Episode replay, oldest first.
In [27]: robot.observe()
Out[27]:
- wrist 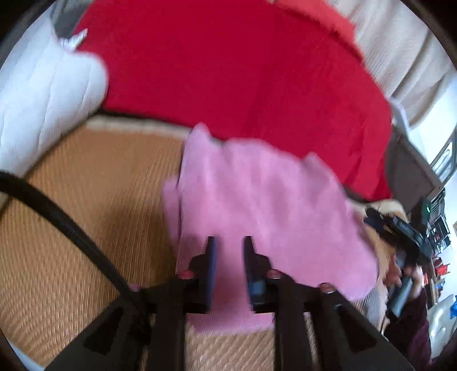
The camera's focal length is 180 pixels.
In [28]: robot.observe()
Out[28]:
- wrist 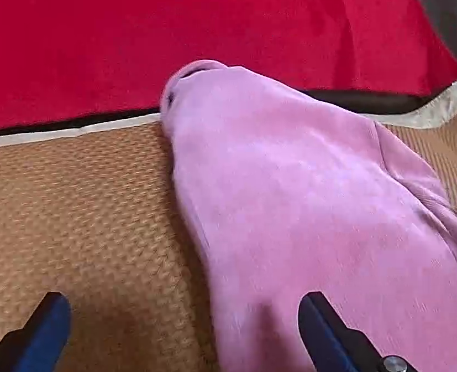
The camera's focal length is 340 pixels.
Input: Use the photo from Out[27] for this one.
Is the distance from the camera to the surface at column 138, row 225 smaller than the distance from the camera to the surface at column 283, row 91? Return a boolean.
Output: true
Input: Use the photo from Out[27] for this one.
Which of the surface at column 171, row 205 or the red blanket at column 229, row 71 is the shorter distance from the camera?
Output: The closer one is the surface at column 171, row 205.
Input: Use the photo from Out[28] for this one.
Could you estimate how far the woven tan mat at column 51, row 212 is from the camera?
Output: Its depth is about 276 millimeters.
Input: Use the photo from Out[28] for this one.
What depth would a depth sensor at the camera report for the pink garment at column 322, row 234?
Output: The depth is 192 millimeters.
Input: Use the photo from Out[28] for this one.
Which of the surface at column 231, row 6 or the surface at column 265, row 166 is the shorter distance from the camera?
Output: Going with the surface at column 265, row 166.
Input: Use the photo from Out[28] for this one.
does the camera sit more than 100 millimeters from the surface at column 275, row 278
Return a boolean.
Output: true
